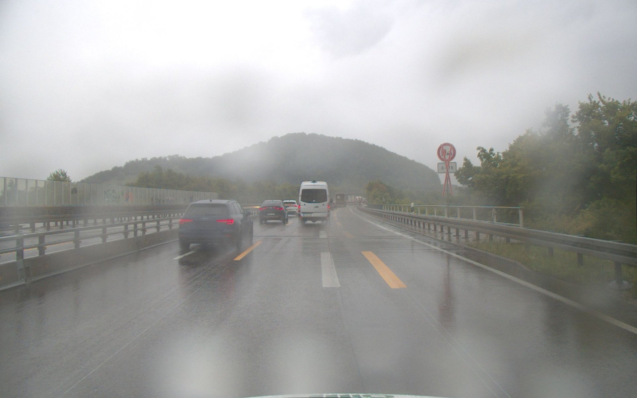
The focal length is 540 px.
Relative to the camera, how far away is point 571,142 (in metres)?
29.1

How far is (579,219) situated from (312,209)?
53.7 feet

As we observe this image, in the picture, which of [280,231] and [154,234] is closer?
[154,234]

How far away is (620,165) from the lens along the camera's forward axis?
96.0ft

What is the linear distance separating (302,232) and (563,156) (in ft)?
49.2

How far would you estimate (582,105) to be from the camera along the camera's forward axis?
30.2 metres

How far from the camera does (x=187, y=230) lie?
14.5 metres

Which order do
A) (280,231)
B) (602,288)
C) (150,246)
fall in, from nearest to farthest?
1. (602,288)
2. (150,246)
3. (280,231)

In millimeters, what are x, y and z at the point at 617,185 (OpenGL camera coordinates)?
(15345, 511, -27934)

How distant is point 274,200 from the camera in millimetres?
31835

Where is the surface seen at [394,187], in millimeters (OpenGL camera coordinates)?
(2894, 303, -21784)

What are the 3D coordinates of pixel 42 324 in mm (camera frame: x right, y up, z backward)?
(-4692, -2044, -8938)

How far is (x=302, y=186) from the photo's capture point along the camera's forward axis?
32.1 metres

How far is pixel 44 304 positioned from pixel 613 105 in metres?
28.7

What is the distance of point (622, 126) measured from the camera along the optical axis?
2787cm

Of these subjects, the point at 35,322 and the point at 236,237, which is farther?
the point at 236,237

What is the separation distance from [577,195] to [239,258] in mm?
24171

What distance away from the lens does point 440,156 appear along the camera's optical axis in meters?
21.6

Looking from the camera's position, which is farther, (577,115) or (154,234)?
(577,115)

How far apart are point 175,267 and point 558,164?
23023 mm

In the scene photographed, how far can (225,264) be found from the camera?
48.1ft

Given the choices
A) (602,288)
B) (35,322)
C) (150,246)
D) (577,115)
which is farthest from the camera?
(577,115)

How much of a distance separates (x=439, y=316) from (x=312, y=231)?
12085 mm
